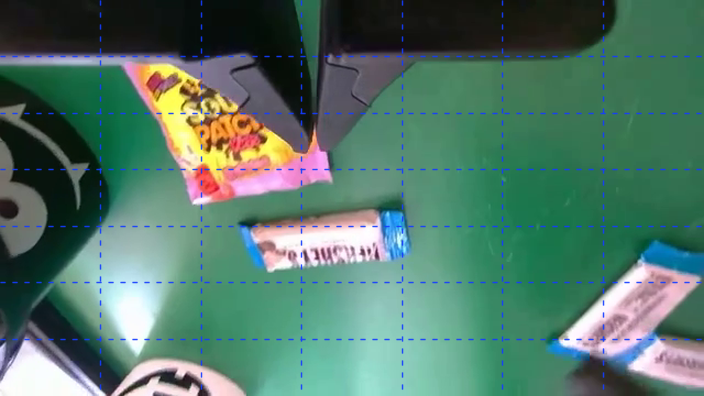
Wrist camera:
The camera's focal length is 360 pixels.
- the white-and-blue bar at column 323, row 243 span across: 2.9cm
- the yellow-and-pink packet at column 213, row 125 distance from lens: 15.9cm
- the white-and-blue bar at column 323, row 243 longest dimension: 9.4cm
